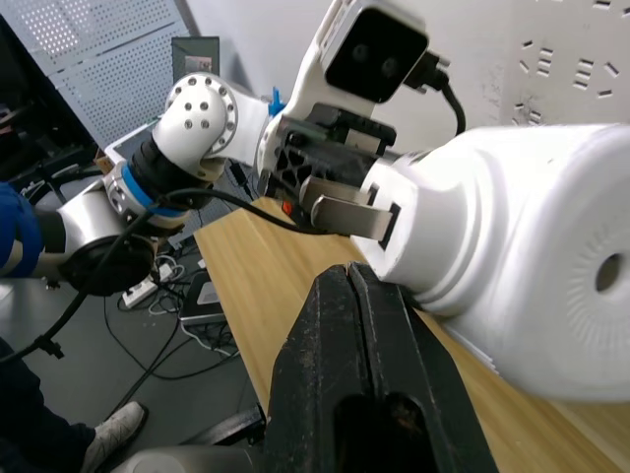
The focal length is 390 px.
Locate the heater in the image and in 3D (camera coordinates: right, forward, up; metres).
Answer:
(522,245), at (0.036, 0.066, -0.002)

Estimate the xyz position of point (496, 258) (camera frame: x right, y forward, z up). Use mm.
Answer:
(33, 69, -5)

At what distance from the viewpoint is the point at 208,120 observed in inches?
10.18

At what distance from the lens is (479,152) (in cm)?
7.6

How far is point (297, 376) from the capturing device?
62 mm

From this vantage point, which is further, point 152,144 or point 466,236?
point 152,144

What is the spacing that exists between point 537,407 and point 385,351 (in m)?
0.352

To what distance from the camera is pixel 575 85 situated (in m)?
0.220

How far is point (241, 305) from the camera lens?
526 mm

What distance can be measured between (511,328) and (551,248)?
0.016 meters

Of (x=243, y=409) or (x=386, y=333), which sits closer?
(x=386, y=333)

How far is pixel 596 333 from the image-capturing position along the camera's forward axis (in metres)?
0.070

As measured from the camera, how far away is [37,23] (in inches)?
41.81

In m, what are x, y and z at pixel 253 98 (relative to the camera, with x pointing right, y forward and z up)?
(-0.042, 0.259, 0.092)

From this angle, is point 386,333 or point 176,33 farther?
point 176,33

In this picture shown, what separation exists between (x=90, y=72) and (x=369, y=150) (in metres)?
1.312

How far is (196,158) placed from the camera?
0.272 meters
